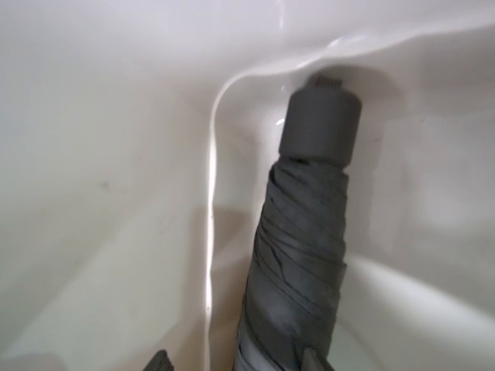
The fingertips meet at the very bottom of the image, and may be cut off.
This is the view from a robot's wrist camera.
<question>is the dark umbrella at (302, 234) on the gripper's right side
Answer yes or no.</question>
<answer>yes</answer>
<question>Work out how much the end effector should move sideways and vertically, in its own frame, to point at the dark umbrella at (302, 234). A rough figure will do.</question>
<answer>2 cm to the right and 4 cm up</answer>
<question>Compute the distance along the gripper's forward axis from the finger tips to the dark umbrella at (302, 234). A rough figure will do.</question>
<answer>approx. 2 cm</answer>
